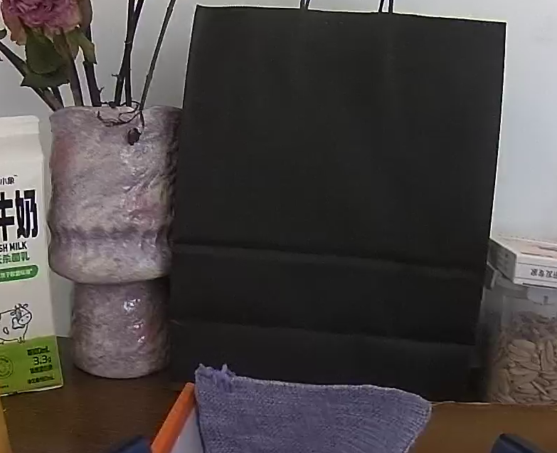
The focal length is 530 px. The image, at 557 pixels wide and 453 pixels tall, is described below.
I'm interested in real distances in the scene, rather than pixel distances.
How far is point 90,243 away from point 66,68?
0.15 meters

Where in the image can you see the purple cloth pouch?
(304,452)

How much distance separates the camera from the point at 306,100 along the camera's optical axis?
1.350 feet

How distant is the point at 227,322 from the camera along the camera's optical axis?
43.6cm

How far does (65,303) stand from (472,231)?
37.2cm

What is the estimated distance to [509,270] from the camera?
14.01 inches

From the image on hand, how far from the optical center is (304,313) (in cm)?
42.7

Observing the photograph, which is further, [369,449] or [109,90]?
[109,90]

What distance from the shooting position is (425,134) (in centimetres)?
39.6

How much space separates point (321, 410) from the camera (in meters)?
0.24

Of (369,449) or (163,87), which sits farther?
(163,87)

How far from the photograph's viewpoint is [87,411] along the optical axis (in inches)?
15.61

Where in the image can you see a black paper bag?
(336,189)

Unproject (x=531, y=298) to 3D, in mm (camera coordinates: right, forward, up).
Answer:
(200, 385, -53)

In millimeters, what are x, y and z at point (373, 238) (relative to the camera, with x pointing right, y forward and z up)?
(74, 412, -9)

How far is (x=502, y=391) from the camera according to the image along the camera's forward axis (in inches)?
16.12

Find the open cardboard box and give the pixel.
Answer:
[553, 438]

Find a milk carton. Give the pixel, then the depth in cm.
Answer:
(6,253), 39.4 cm

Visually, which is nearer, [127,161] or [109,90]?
[127,161]

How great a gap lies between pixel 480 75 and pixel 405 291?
18.2 centimetres

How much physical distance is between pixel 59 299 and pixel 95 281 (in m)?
0.08
